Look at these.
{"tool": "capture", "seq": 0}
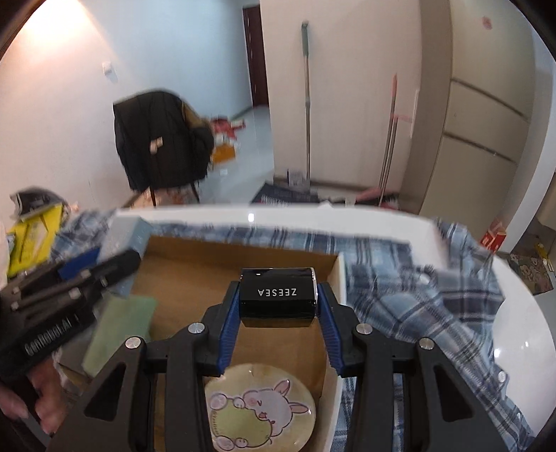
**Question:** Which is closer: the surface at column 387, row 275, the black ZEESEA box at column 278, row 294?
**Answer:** The black ZEESEA box at column 278, row 294.

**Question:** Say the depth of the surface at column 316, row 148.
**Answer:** 139.2 cm.

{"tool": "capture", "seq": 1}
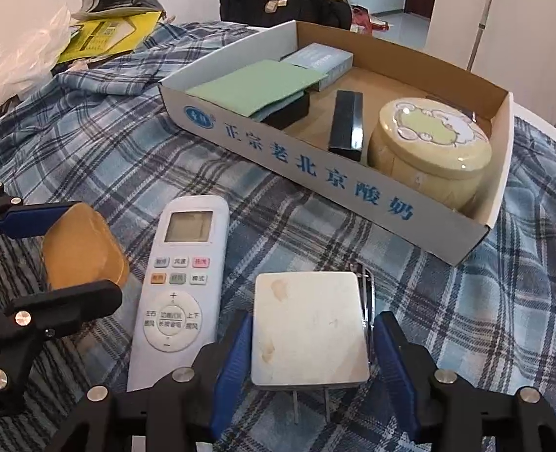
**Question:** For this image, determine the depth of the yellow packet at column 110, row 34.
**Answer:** 41.7 cm.

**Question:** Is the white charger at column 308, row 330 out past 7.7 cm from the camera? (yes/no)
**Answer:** Yes.

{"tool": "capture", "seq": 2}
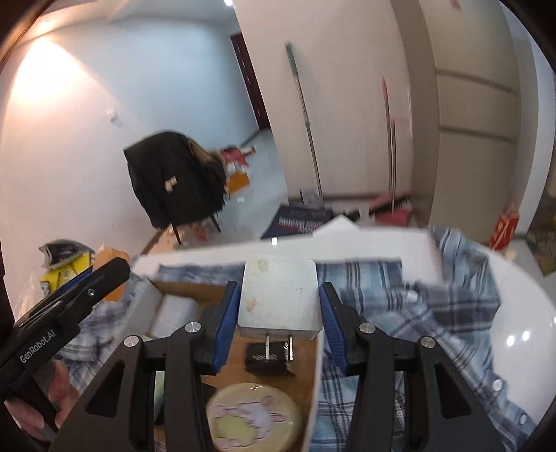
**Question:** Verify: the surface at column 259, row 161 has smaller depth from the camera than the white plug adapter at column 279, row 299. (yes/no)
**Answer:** No.

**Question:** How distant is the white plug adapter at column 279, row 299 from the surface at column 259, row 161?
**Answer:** 280.5 cm.

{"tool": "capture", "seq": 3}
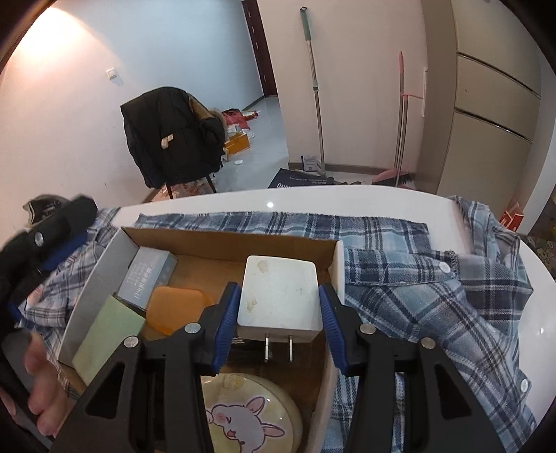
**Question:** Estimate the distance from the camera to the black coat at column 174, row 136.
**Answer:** 106.3 cm.

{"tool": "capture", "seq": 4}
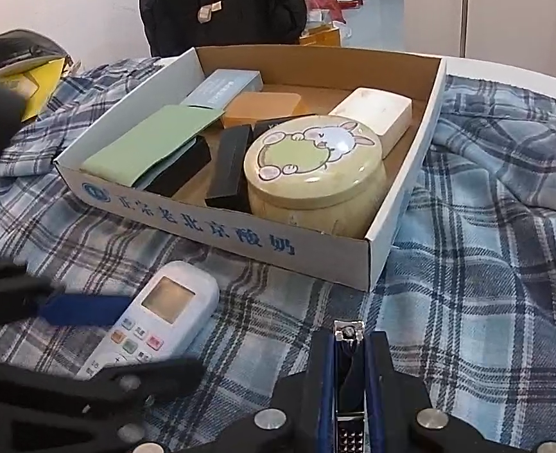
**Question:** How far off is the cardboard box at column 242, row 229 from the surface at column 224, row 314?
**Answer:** 4.4 cm.

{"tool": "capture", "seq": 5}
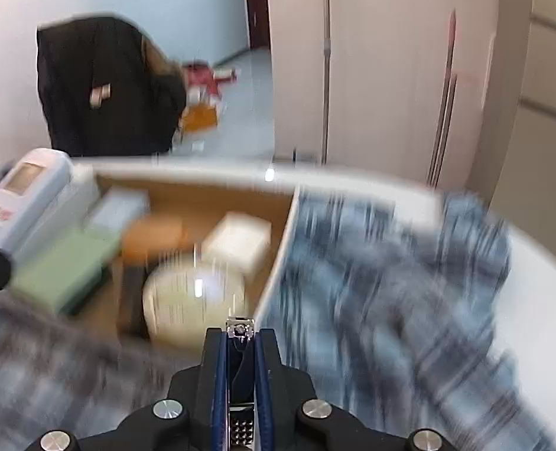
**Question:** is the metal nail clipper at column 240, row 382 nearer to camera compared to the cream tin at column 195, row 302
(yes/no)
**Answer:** Yes.

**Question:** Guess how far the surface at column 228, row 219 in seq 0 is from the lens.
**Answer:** 29.1 cm.

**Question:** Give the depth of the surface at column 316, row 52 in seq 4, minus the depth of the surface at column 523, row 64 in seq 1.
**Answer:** -57.1 cm.

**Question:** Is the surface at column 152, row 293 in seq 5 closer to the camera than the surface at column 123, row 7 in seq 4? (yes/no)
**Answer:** Yes.

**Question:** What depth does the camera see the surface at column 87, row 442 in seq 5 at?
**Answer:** 6.3 cm.

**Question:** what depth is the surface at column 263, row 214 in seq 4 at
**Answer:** 19.2 cm.

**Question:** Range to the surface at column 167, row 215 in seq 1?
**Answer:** 16.2 cm.

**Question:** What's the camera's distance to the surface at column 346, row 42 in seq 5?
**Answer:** 135.4 cm.

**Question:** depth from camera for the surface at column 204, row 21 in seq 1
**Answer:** 160.3 cm.

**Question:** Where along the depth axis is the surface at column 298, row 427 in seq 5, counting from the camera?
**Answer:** 7.5 cm.

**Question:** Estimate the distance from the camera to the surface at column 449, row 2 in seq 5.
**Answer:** 110.1 cm.

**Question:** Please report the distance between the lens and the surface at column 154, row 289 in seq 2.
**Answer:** 26.8 cm.

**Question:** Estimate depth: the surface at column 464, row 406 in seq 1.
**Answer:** 5.6 cm.

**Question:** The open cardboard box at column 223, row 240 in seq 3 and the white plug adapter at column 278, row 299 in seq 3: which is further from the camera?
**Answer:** The open cardboard box.

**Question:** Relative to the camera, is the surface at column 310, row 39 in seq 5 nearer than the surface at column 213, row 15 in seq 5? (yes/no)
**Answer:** Yes.

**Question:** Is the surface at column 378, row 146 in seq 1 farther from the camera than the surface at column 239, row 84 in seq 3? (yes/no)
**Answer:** No.

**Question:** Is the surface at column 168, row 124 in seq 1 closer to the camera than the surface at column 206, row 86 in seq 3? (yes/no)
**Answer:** Yes.

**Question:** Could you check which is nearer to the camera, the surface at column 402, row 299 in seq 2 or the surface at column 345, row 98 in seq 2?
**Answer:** The surface at column 402, row 299 in seq 2.

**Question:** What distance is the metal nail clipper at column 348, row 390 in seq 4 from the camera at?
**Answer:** 10.6 cm.

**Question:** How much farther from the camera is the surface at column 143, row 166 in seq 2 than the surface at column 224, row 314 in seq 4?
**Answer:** 93.1 cm.

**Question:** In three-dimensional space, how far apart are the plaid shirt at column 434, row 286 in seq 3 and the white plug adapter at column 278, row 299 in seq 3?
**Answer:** 12.3 cm.

